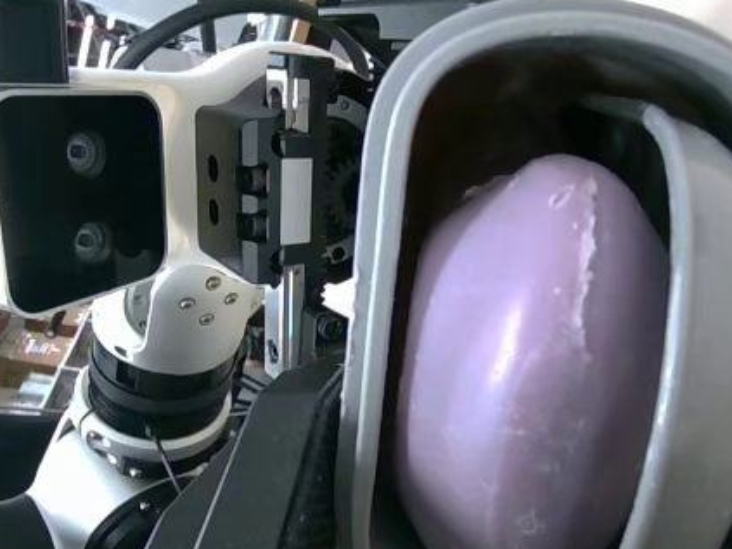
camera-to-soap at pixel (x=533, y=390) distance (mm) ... 53
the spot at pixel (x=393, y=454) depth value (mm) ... 67
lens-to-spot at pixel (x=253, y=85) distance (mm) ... 165
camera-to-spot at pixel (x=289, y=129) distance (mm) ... 141
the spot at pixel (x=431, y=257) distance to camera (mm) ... 65
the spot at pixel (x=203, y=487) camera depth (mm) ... 68
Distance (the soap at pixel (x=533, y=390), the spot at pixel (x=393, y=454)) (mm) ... 20
